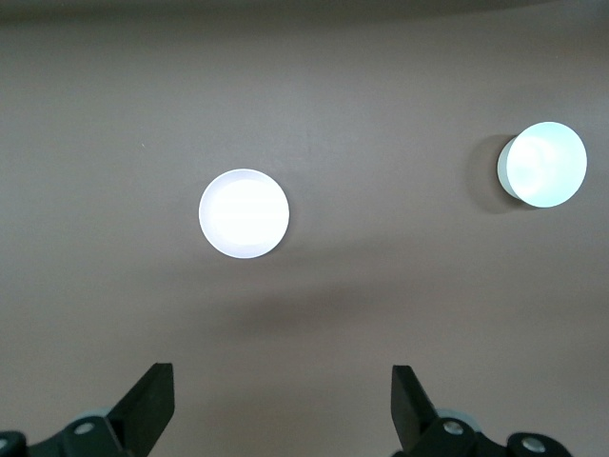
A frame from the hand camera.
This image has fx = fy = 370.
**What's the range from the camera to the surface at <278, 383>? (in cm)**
56.3 cm.

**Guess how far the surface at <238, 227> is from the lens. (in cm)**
53.7 cm.

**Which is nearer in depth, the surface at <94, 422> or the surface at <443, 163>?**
The surface at <94, 422>.

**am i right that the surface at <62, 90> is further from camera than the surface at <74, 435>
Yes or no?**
Yes.

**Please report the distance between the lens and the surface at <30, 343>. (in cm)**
53.4 cm.

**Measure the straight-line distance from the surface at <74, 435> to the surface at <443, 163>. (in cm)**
54.6 cm.

